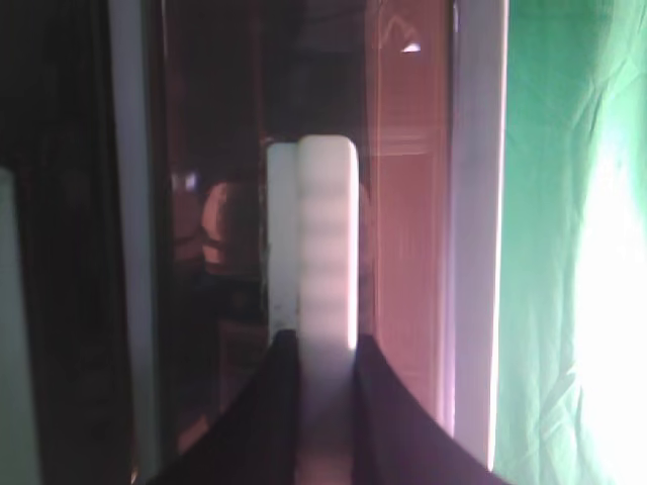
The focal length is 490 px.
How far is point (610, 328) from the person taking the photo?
0.392m

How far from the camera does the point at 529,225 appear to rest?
0.377 meters

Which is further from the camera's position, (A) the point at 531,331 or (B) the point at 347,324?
(A) the point at 531,331

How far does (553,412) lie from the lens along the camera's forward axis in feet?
1.322

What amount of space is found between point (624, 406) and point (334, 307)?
403 mm

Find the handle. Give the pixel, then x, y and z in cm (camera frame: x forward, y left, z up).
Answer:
(312,236), at (10.5, 0.3, -0.3)

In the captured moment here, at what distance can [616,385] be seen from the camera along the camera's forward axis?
39.9 centimetres

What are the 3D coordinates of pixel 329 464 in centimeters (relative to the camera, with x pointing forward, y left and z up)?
(10.3, -0.1, -5.0)

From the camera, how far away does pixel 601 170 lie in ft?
1.221

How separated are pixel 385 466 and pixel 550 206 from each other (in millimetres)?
348

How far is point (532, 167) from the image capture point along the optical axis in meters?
0.370

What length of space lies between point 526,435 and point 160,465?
14.04 inches

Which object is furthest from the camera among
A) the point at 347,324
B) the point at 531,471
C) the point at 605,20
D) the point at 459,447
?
the point at 531,471

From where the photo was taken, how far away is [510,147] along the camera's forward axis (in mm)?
369

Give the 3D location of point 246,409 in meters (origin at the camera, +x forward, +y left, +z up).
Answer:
(0.082, 0.013, -0.031)

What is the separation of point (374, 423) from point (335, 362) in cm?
2.5

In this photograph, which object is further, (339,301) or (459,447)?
(339,301)

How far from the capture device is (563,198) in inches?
14.69
